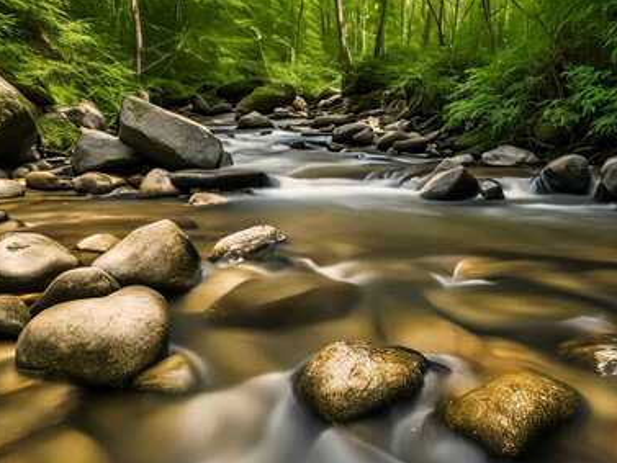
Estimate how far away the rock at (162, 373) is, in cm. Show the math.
Endpoints: (136, 389), (187, 355)
Physical size ≈ 23.1 cm
Size in pixels = √((187 − 136)² + (389 − 355)²) = 61 px
Focal length ≈ 520 px
Depth = focal length × physical size ÷ size in pixels = 520 × 23.1 ÷ 61 = 196.9 cm
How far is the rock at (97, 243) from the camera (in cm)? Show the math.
Endpoints: (76, 243), (116, 243)
Physical size ≈ 27.2 cm
Size in pixels = 116 − 76 = 40 px
Depth = focal length × physical size ÷ size in pixels = 520 × 27.2 ÷ 40 = 353.6 cm
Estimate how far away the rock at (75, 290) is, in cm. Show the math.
Endpoints: (30, 309), (120, 286)
Physical size ≈ 41.6 cm
Size in pixels = √((120 − 30)² + (309 − 286)²) = 93 px
Depth = focal length × physical size ÷ size in pixels = 520 × 41.6 ÷ 93 = 232.6 cm
